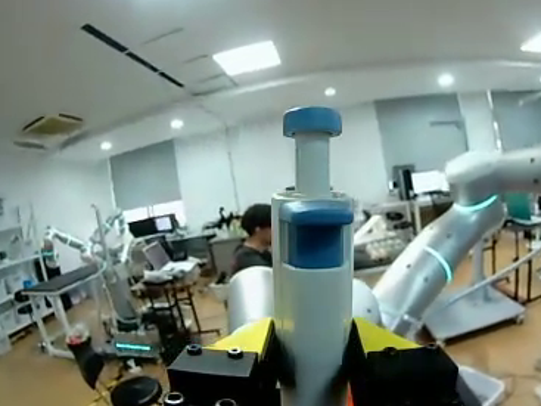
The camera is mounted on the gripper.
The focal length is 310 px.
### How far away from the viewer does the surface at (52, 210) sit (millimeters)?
4327

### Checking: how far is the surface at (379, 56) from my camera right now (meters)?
3.309

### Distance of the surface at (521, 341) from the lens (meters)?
1.458

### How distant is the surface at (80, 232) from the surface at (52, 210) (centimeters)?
74.4

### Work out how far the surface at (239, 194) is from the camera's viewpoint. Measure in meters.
5.451

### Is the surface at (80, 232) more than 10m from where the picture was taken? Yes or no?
No.

